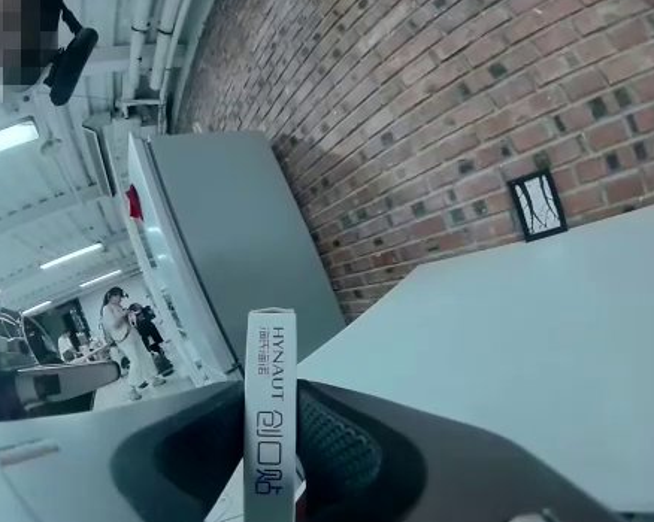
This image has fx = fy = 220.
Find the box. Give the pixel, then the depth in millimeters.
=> <271, 439>, 82 millimeters
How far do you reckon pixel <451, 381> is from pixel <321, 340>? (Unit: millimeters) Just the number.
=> 680
